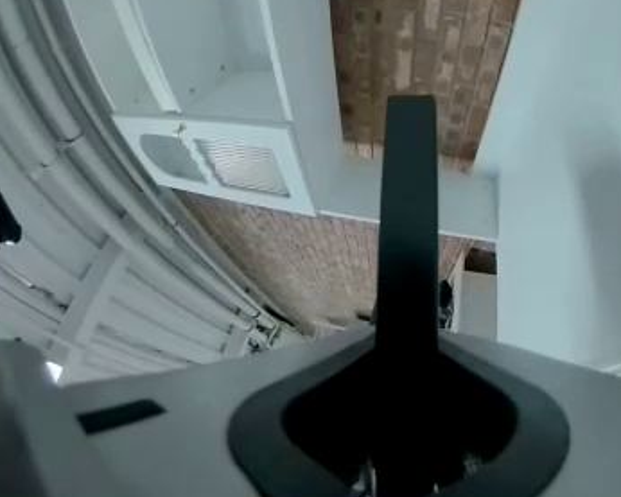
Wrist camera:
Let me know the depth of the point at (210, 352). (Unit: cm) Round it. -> 326
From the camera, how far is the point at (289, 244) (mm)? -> 1869
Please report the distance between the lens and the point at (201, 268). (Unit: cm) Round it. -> 226
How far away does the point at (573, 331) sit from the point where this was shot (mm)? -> 236
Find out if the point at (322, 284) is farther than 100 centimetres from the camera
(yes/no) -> Yes
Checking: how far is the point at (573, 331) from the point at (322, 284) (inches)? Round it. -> 84
